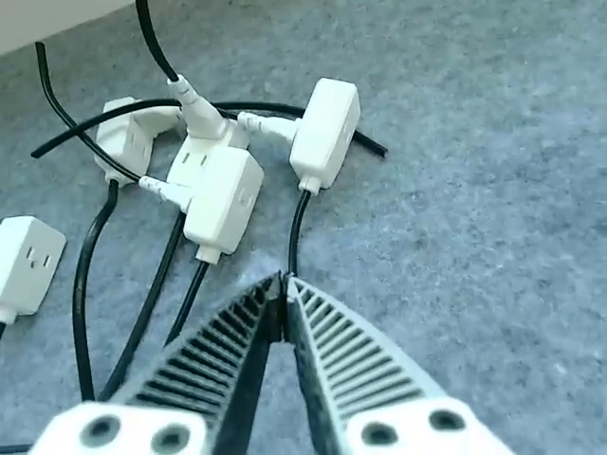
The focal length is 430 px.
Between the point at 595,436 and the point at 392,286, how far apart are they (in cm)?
8.4

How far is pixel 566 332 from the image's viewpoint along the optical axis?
6.07 inches

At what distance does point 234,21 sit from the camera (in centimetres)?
32.3

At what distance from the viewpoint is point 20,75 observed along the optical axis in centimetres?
36.2

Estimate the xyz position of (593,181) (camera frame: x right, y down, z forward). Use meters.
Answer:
(0.123, -0.020, 0.181)

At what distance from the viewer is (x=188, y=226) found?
0.197 m

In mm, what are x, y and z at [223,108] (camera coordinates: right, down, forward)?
(-49, -75, 266)

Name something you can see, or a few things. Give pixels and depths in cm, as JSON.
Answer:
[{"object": "socket", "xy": [26, 262], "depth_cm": 22.2}]

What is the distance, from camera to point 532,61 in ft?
0.741

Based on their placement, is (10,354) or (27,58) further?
(27,58)

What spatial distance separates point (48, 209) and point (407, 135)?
0.222 metres

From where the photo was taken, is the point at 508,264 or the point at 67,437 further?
the point at 508,264

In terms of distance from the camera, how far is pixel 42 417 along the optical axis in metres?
0.197

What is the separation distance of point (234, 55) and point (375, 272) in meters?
0.197

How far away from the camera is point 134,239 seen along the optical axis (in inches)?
9.37

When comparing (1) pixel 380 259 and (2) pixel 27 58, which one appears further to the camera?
(2) pixel 27 58

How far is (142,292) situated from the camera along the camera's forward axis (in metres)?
0.217

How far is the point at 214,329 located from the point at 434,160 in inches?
5.84
